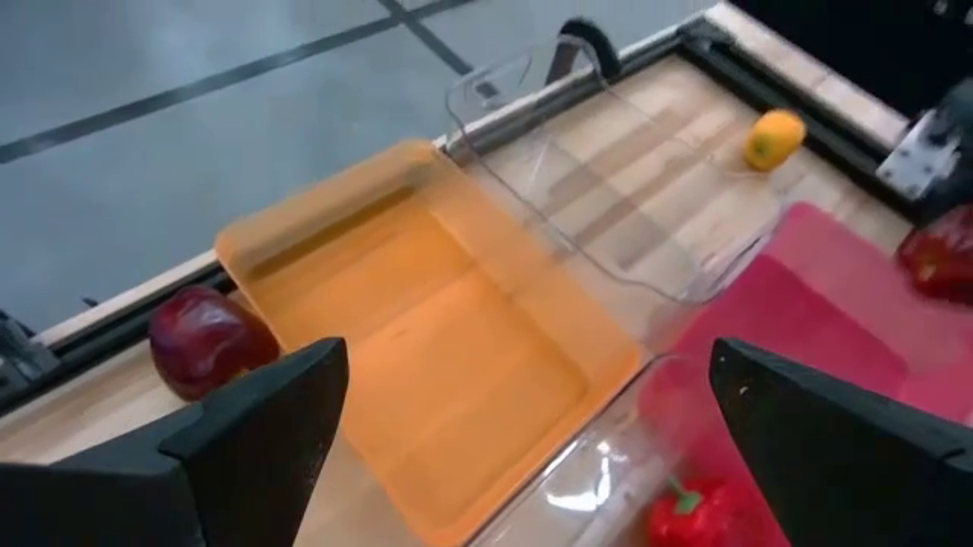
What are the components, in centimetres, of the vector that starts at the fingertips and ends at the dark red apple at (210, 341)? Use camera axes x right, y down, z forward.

(-18.0, 1.9, 18.9)

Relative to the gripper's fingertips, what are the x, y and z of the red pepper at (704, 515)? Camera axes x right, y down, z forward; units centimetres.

(11.8, 12.3, 18.2)

